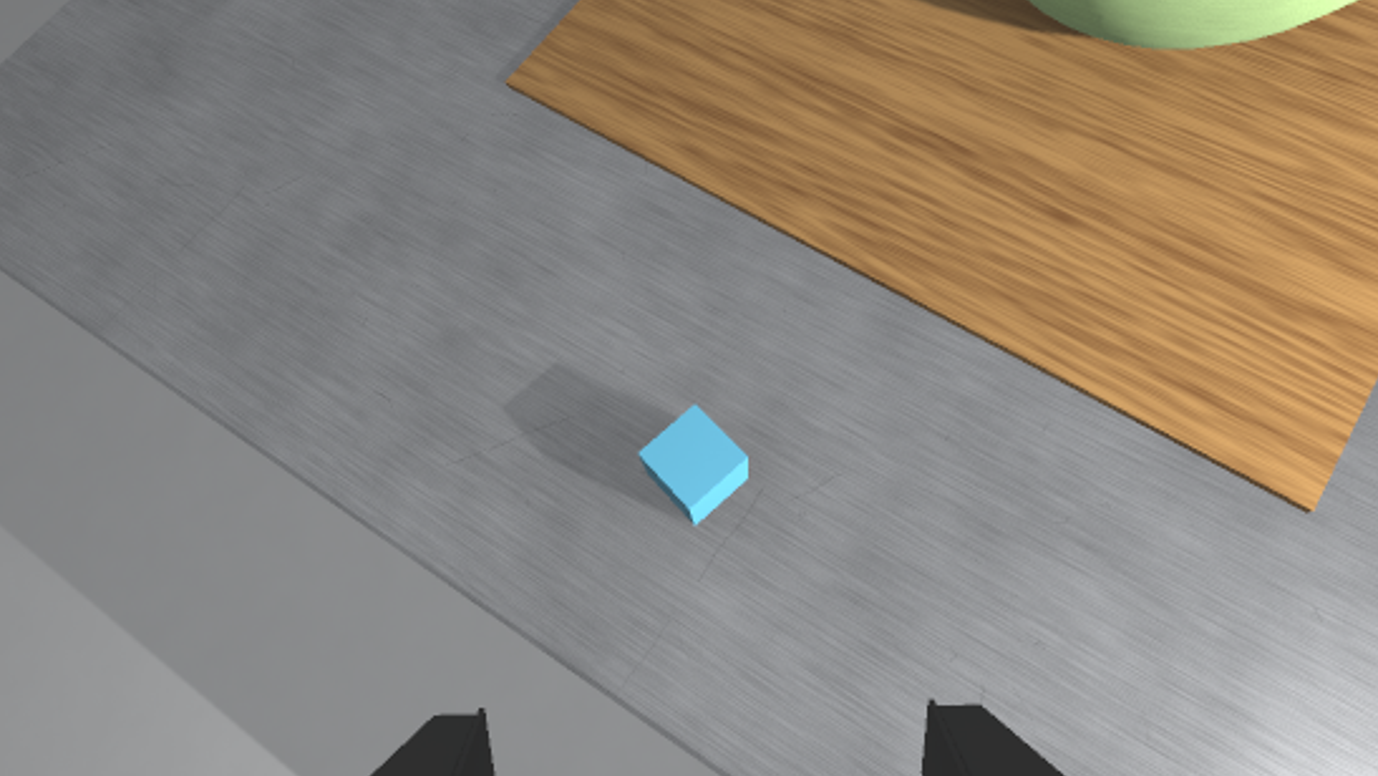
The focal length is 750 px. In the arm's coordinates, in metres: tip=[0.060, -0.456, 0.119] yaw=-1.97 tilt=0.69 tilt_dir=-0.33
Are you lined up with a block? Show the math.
Block: at (694, 464)
Going straight down, the gripper lands at: (726, 718)
Error right in the image ≈ -0.006 m
Error up in the image ≈ 0.071 m
Image right, in the arm's axes = (cos(yaw), sin(yaw)) = (cos(-1.97), sin(-1.97)) = (-0.389, -0.921)
Image up, in the arm's axes = (-sin(yaw), cos(yaw)) = (0.921, -0.389)
Move = error right × image right + error up × image up = -0.006 × (-0.389, -0.921) + 0.071 × (0.921, -0.389) = (0.068, -0.022) m
New position = tip + move = (0.060, -0.456) + (0.068, -0.022) = (0.128, -0.478) m
Length of the move = √(0.068² + (-0.022)²) = 0.071 m
Lined up (within 0.02 m)? 0.071 ≥ 0.02, so no
